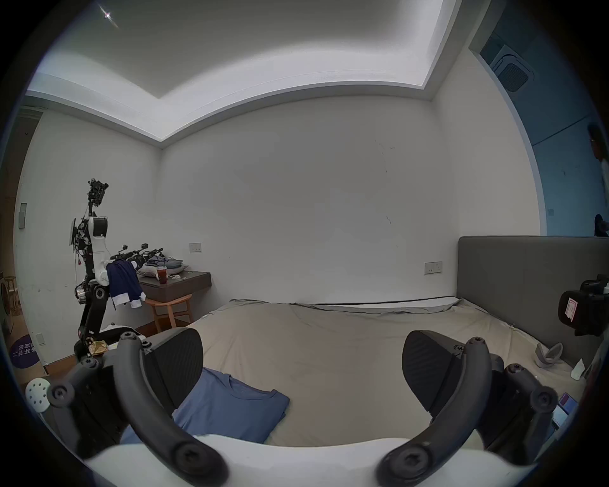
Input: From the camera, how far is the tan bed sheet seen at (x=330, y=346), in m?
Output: 0.791 m
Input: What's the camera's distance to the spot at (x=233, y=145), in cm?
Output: 150.5 cm
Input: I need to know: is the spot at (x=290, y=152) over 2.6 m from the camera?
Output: No
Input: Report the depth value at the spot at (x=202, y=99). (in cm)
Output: 138.4 cm
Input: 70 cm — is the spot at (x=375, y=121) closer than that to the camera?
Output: No
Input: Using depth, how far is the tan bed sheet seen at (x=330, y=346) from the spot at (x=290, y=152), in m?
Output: 1.446 m
